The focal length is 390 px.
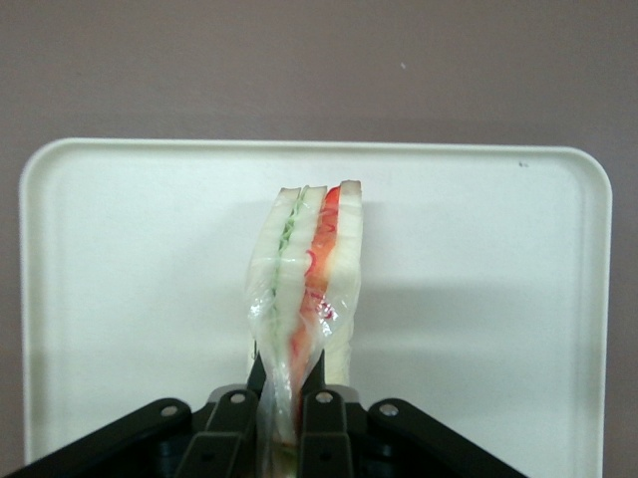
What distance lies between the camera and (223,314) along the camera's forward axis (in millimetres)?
253

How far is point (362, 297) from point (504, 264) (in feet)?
0.322

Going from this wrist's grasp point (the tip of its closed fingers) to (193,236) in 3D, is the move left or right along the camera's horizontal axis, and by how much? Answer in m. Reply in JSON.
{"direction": "left", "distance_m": 0.071}

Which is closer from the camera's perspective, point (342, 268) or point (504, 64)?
point (342, 268)

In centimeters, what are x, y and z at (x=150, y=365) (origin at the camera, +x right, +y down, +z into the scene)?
(-11.3, 8.0, 25.3)

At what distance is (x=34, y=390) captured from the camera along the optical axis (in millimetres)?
250

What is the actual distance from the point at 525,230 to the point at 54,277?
1.020ft

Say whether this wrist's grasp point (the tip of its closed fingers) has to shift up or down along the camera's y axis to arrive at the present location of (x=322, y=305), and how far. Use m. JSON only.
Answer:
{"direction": "up", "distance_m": 0.029}

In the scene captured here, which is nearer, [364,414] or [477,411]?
[364,414]

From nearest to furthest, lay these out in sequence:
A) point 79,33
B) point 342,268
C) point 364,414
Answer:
point 364,414 < point 342,268 < point 79,33

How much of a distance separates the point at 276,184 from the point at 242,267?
0.191 ft

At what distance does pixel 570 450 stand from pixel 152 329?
11.57 inches

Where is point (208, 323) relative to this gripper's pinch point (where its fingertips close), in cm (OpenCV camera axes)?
(-6.2, -0.1, 9.0)

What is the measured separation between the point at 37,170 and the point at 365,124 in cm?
21.2

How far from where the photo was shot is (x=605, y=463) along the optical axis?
26.5cm

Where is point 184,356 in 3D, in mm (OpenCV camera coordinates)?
(-90, 74, 253)

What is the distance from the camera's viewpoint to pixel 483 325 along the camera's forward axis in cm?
25.8

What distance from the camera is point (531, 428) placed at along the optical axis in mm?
262

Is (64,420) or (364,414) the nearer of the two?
(364,414)

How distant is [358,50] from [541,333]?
8.87 inches

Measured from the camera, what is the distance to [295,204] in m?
0.187

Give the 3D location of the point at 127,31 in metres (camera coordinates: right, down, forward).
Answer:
(-0.126, -0.138, 0.248)

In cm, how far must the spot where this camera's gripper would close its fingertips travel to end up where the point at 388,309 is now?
10.8

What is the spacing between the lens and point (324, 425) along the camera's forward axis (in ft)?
0.337

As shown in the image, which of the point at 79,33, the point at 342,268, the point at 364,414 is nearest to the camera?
the point at 364,414

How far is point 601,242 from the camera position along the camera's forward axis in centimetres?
25.8

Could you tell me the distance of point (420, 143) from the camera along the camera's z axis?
0.256m
